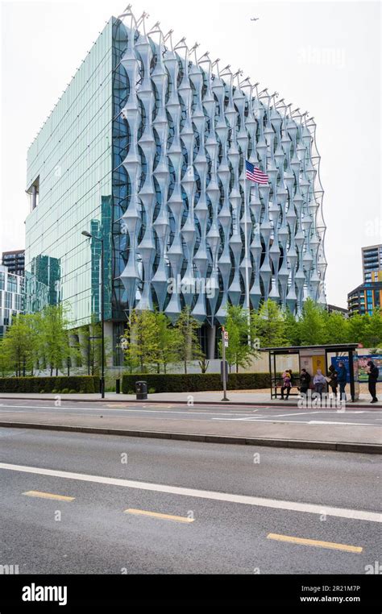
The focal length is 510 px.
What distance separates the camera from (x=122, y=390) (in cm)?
3809

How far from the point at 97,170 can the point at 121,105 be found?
789cm

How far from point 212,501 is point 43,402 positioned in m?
25.5

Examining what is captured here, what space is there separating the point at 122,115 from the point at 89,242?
49.2ft

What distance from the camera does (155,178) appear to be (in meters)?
60.0

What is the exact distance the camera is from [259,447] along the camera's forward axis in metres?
10.8

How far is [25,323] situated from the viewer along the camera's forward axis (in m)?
56.8

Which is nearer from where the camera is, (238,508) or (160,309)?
(238,508)

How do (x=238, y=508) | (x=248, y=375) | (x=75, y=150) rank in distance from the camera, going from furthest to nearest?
(x=75, y=150)
(x=248, y=375)
(x=238, y=508)

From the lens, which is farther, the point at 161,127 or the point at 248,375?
the point at 161,127

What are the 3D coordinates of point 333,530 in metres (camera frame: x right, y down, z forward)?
(1.48, 2.33, 5.35)

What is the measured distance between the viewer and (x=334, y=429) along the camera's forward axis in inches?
490

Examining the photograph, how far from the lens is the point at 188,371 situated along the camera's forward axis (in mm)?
52875

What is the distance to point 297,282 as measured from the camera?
7869 centimetres

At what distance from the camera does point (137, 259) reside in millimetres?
56844

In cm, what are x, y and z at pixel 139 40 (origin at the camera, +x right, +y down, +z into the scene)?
(-605, -3098, 5962)

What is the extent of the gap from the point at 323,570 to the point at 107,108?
6105 centimetres

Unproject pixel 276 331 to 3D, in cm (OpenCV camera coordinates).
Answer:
(871, 252, 5250)

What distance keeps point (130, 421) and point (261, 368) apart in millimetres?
32869

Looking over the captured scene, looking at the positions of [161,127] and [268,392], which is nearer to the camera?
[268,392]

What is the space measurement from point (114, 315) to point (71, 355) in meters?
7.49

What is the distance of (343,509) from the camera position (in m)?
6.11

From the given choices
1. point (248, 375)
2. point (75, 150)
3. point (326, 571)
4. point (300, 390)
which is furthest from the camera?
point (75, 150)
